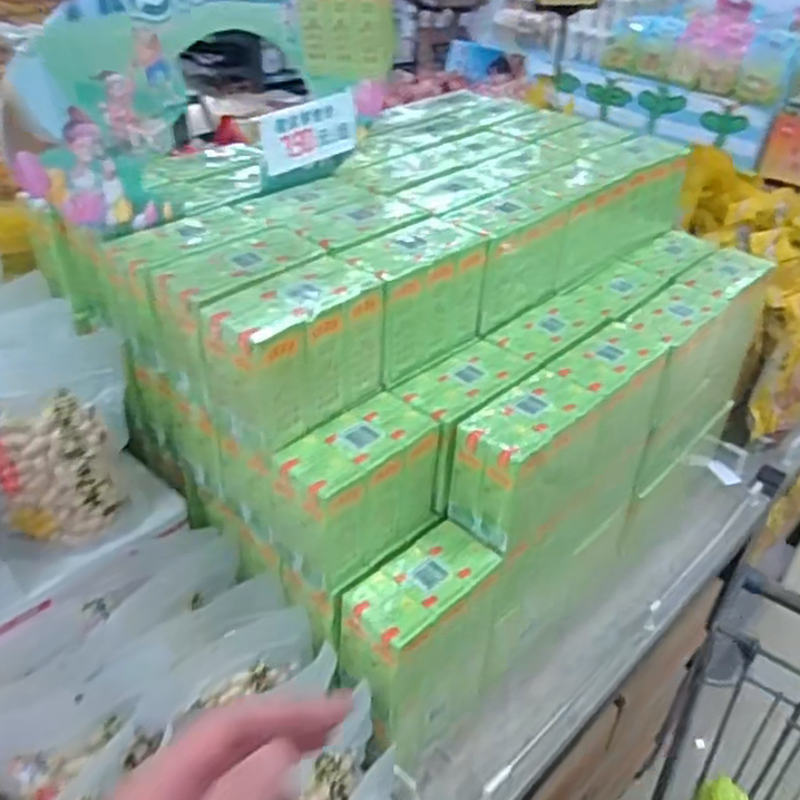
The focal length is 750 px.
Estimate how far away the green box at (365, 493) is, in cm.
71.2
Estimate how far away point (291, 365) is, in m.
0.646
